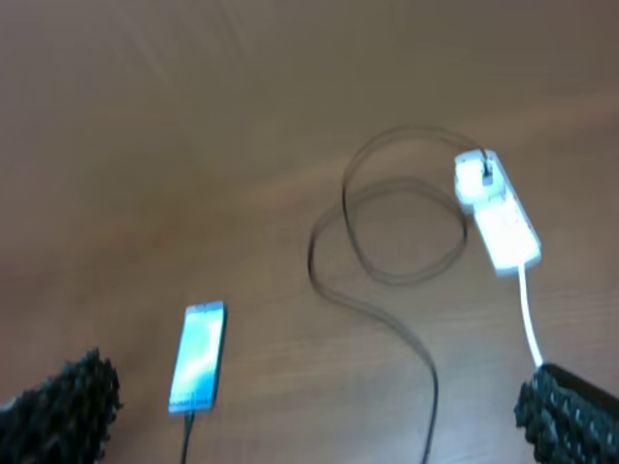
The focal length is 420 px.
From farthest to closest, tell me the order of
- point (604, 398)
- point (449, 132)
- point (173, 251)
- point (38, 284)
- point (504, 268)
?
1. point (38, 284)
2. point (173, 251)
3. point (449, 132)
4. point (504, 268)
5. point (604, 398)

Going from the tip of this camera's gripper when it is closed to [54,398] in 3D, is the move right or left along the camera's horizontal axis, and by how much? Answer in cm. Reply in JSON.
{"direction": "left", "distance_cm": 4.9}

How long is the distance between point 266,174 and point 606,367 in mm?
642

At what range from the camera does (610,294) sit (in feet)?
1.665

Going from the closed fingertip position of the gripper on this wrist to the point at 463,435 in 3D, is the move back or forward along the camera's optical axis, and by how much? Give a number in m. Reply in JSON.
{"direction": "forward", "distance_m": 0.381}

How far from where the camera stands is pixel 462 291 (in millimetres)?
579

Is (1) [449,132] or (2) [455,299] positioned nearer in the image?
(2) [455,299]

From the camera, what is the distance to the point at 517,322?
527 mm

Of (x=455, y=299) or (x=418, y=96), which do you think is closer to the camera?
(x=455, y=299)

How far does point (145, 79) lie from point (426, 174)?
500 mm

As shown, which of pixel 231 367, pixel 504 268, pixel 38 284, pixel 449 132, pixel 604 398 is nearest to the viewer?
pixel 604 398

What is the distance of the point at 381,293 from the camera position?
0.622 m

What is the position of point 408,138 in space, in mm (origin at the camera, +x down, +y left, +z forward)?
(-178, -188, 788)

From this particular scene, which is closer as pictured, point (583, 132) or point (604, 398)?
point (604, 398)

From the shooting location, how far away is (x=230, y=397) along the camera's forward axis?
23.90 inches

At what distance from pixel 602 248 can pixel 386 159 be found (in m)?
0.384

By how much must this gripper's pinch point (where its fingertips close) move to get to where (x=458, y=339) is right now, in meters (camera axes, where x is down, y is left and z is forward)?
(0.107, -0.192, 0.447)

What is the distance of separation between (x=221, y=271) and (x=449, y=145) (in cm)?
47.3

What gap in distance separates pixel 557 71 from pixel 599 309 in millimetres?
415

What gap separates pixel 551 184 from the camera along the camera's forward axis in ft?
2.069

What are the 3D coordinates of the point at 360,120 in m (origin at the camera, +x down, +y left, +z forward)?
(-0.203, -0.093, 0.758)

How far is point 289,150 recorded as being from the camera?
2.647ft

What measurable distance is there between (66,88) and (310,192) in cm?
44.8

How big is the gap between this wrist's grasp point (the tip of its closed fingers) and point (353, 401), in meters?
0.488

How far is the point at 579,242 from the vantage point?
56.1cm

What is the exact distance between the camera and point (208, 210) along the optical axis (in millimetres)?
873

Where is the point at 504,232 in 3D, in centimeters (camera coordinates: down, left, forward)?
(0.1, -27.8, 58.2)
